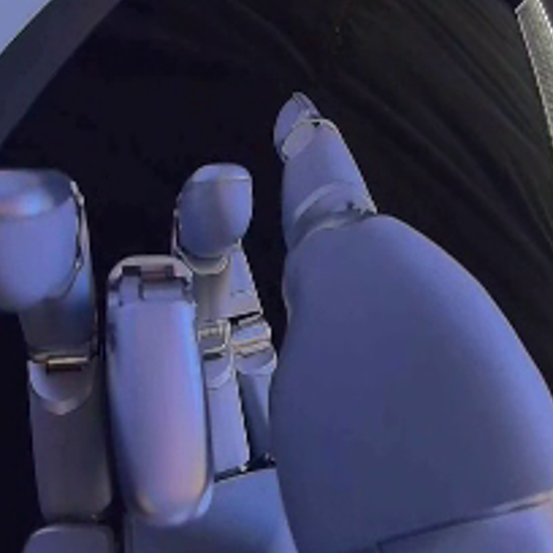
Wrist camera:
Prompt: Camera-to-spot at (489, 245) range, in centimetres? Answer in a sentence.
Response: It's roughly 102.2 cm from the lens.

Prompt: ok so the spot at (505, 14) and the spot at (9, 6), which one is further away from the camera in this shot
Tell me briefly.
Response: the spot at (505, 14)

Prompt: Does the spot at (519, 71) sit beyond the 330 cm mark from the camera?
Response: No.

